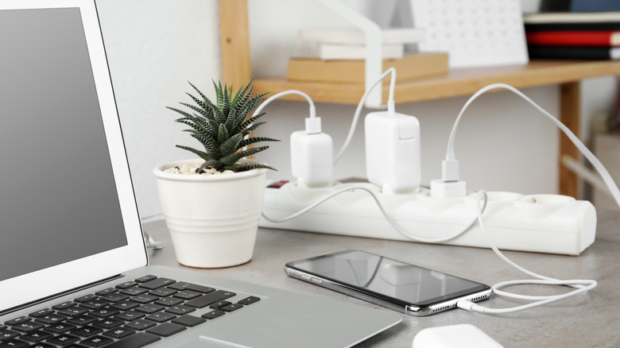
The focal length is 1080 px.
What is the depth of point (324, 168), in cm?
92.1
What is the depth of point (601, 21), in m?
1.428
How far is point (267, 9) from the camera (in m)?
1.239
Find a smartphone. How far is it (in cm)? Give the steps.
Pixel: (388, 282)
Endpoints: (286, 264), (490, 296)
Size in pixels = sqrt((490 - 286)^2 + (296 - 264)^2) = 206 px
Real size: about 14.3 cm
Depth = focal length * real size / size in pixels = 1080 * 14.3 / 206 = 75.0 cm
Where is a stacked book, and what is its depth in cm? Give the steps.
Pixel: (354, 55)
Endpoints: (288, 61), (446, 55)
Size in pixels = sqrt((446 - 288)^2 + (61 - 55)^2) = 158 px
Real size: about 17.0 cm
Depth = focal length * real size / size in pixels = 1080 * 17.0 / 158 = 116.2 cm
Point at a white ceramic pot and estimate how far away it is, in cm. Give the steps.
Pixel: (211, 214)
Endpoints: (153, 172), (253, 243)
Size in pixels = sqrt((253 - 153)^2 + (243 - 172)^2) = 123 px
Real size: about 9.1 cm
Depth = focal length * real size / size in pixels = 1080 * 9.1 / 123 = 79.9 cm
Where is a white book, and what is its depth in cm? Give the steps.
Pixel: (360, 36)
Endpoints: (300, 36), (424, 36)
Size in pixels = 424 - 300 = 124 px
Real size: about 13.3 cm
Depth = focal length * real size / size in pixels = 1080 * 13.3 / 124 = 115.8 cm
